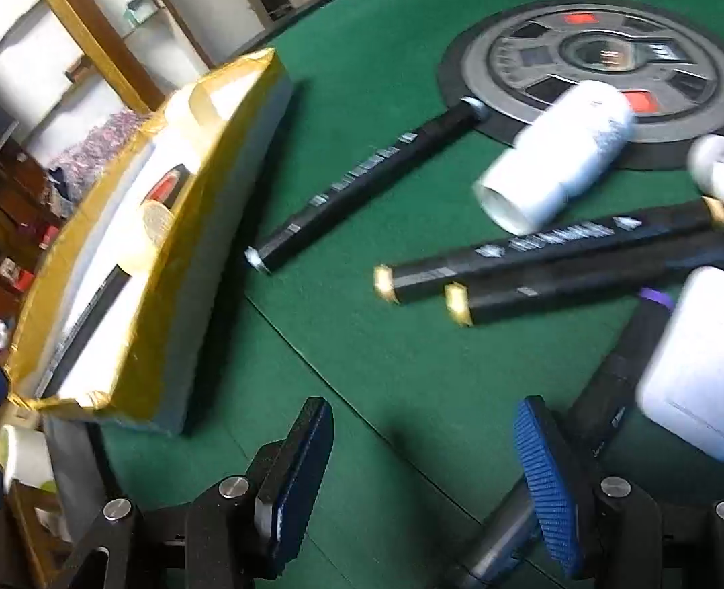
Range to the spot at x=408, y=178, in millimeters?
201 mm.
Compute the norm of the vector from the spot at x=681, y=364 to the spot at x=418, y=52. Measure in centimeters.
28 cm.
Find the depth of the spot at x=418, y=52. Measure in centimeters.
27 cm.
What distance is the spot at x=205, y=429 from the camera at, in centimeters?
17 cm.
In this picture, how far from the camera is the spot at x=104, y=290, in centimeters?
24 cm.
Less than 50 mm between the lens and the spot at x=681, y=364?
No.
